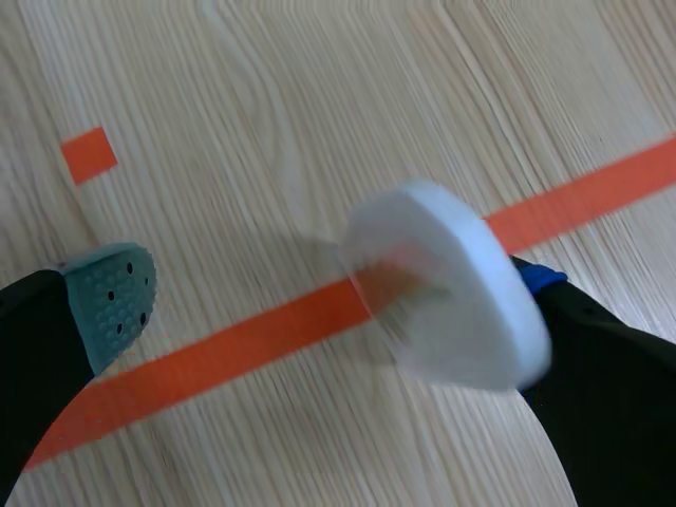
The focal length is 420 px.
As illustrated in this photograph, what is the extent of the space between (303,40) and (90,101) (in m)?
0.10

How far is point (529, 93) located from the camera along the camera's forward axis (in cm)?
18.8

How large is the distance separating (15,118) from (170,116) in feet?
0.23

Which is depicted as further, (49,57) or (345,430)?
(49,57)

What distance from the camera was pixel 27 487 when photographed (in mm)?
160

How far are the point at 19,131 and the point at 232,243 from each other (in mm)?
109

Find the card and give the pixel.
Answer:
(450, 285)

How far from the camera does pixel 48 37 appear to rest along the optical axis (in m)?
0.19

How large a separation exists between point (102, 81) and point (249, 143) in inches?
2.89

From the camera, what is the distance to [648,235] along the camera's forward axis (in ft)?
0.59

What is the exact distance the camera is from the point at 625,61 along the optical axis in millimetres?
192

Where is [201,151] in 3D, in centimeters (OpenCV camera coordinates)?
(-6.3, -4.4, 18.1)

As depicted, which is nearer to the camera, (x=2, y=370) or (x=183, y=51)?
(x=2, y=370)

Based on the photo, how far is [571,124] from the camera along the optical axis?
0.19m

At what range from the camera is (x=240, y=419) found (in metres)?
0.17

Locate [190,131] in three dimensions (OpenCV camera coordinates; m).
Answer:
(-0.068, -0.053, 0.182)

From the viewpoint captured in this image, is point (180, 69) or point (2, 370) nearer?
point (2, 370)

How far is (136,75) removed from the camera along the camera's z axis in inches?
7.30
